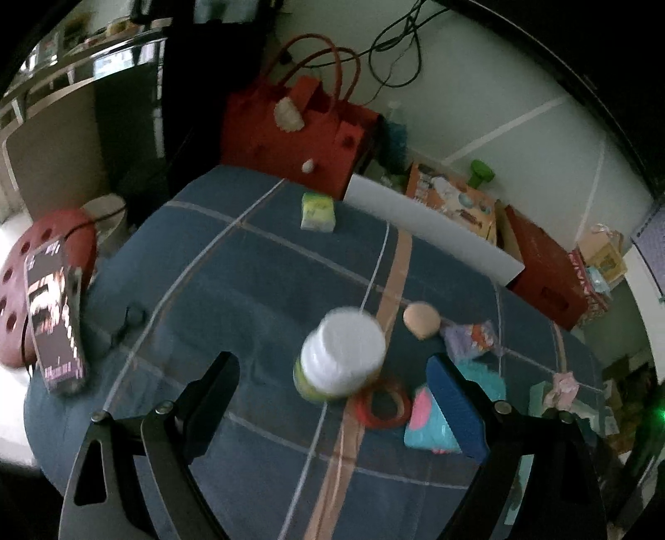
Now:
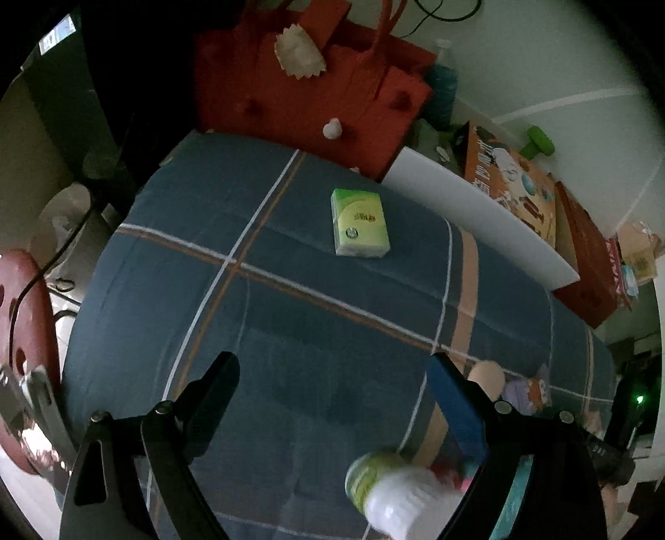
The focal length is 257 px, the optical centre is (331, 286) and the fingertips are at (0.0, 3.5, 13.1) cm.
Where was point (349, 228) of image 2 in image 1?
[310, 210]
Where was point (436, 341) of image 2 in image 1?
[371, 281]
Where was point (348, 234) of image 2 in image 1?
[308, 212]
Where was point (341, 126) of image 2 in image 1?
[313, 164]
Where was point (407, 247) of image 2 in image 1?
[353, 229]
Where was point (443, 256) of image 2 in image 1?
[380, 236]
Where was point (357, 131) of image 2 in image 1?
[323, 166]
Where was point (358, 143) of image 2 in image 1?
[324, 175]
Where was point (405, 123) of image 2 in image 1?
[352, 156]
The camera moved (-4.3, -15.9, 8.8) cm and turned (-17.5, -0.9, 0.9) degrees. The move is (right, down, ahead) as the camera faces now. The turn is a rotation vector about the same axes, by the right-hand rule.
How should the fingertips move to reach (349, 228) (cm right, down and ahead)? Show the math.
Same point in image 1: (310, 210)
Lens distortion: small
Without the rotation = (310, 210) rotated by (17.5, 0.9, -0.9) degrees = (309, 113)
Parallax in y = 113 - 228 = -115 px
Pixels from centre = 113 - 286 = -173 px
Depth = (focal length × move down - pixels from centre × move ahead) / parallax = (257 × (-15.9) - (-173) × 8.8) / (-115) = (-4086.3 - (-1522.4)) / (-115) = -2563.9 / (-115) = 22.3 cm
Right of the camera ≈ 1.7 cm
Down from the camera ≈ -5.1 cm
Offset = (right, down, depth) - fingertips = (1.7, -5.1, 22.3) - (0.0, 3.5, 13.1) = (1.7, -8.6, 9.2) cm
Is that point where the fingertips would close? no
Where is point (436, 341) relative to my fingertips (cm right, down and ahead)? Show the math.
Same point in image 1: (371, 281)
Lens distortion: small
Without the rotation = (371, 281) rotated by (17.5, 0.9, -0.9) degrees = (377, 199)
Parallax in y = 199 - 341 = -142 px
Pixels from centre = 199 - 286 = -87 px
Depth = (focal length × move down - pixels from centre × move ahead) / parallax = (257 × (-15.9) - (-87) × 8.8) / (-142) = (-4086.3 - (-765.6)) / (-142) = -3320.7 / (-142) = 23.4 cm
Right of the camera ≈ 10.4 cm
Down from the camera ≈ 5.5 cm
Offset = (right, down, depth) - fingertips = (10.4, 5.5, 23.4) - (0.0, 3.5, 13.1) = (10.4, 2.0, 10.3) cm
Is that point where the fingertips would close? no
